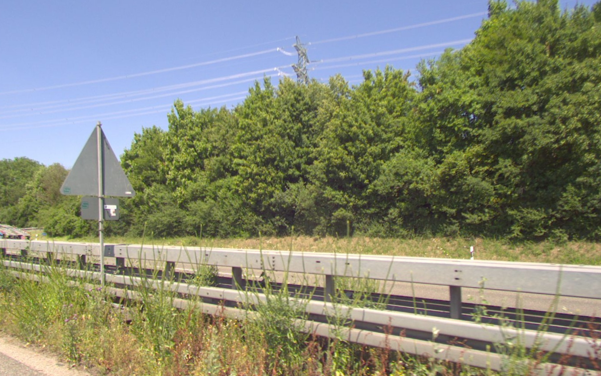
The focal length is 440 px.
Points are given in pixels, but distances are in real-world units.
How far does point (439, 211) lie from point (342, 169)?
7.22 metres

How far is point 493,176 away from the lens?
2537 centimetres

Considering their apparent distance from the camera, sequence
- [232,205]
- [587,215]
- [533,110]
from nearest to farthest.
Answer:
[587,215], [533,110], [232,205]

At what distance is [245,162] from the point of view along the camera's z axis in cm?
3756

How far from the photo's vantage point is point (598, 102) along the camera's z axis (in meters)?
21.8

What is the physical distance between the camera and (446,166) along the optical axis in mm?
26125

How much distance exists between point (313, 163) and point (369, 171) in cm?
434

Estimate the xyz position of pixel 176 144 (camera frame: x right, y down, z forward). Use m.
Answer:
(-12.14, -4.12, 42.65)

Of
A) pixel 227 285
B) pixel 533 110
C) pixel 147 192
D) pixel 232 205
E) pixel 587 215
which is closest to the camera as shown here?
pixel 227 285

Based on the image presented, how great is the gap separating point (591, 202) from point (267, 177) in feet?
66.9

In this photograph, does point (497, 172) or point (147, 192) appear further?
point (147, 192)

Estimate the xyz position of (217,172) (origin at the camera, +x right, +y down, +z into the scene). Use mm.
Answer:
(-7376, -1369, 38720)

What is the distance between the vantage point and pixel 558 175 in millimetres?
23074

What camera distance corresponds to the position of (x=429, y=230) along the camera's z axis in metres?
27.4

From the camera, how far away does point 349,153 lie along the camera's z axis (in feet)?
98.2

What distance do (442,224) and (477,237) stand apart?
211 cm

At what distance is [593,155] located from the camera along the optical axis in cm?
2165

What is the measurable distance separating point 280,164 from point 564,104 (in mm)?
18745

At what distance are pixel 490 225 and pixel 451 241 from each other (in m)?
2.18

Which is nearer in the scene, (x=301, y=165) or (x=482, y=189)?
(x=482, y=189)

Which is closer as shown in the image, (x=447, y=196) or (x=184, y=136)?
(x=447, y=196)

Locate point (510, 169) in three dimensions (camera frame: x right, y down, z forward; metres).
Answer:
(10.91, -0.89, 24.42)

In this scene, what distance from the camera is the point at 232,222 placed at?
36519mm
